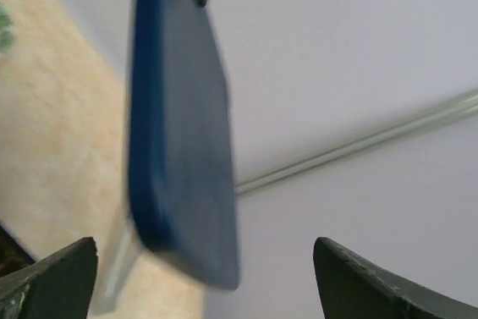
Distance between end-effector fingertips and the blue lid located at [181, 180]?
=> About 1.2 inches.
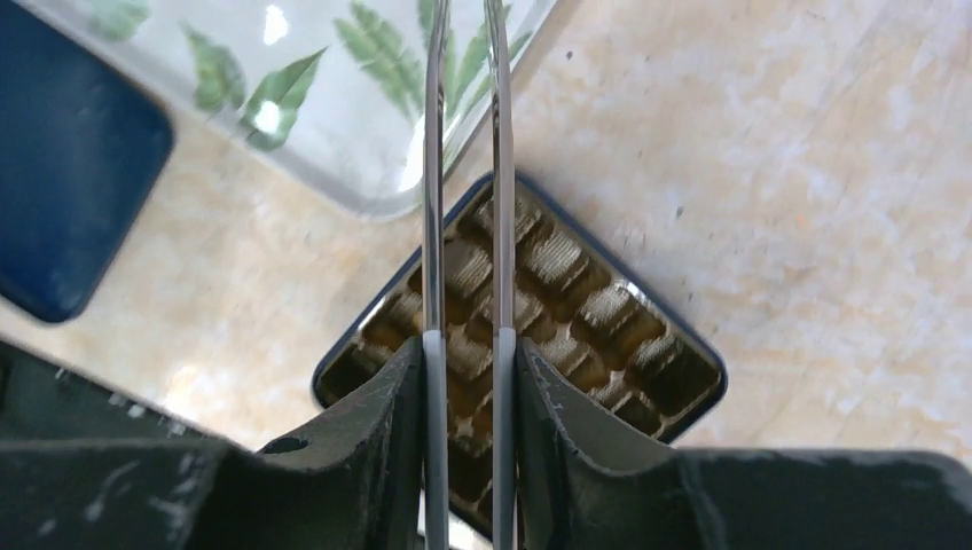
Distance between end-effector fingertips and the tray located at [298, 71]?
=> About 9.3 inches.
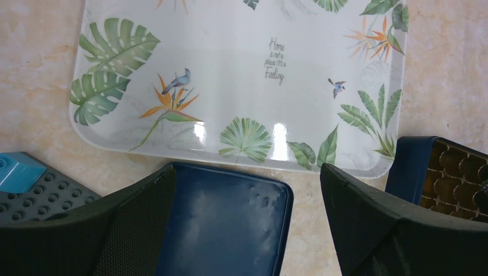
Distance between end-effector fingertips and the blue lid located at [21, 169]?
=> About 9.6 inches.
